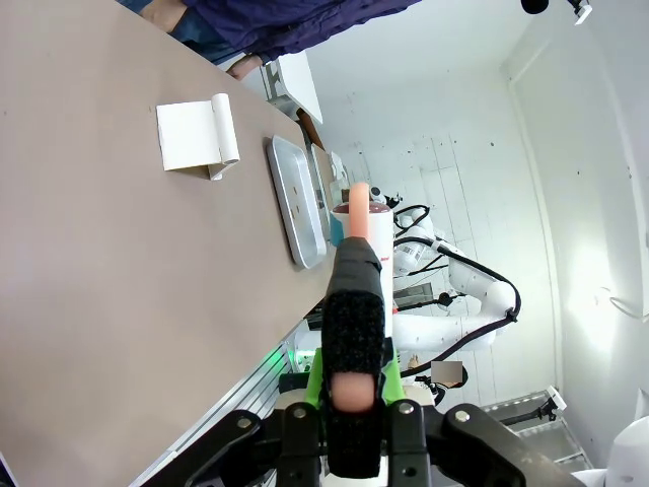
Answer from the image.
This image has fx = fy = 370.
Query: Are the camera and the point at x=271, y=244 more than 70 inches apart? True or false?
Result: False.
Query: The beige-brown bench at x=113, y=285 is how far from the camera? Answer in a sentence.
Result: The estimated depth of the beige-brown bench at x=113, y=285 from the camera is 13.7 inches.
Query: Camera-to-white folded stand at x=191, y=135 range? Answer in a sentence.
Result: The white folded stand at x=191, y=135 sits 19.5 inches from the camera.
